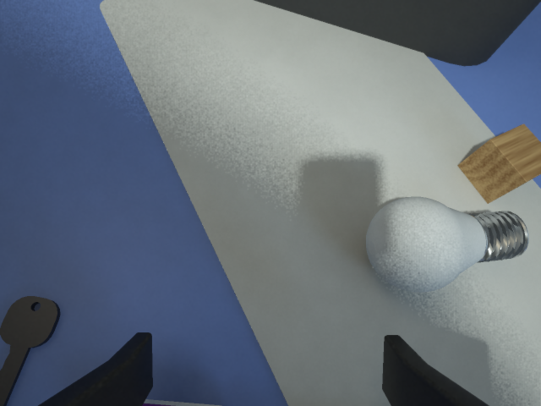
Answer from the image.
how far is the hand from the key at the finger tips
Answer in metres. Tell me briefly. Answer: Roughly 0.11 m.
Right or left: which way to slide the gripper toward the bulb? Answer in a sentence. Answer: I'd say right.
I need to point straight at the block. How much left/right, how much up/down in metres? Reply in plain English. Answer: 0.14 m right and 0.08 m up to line up with the block.
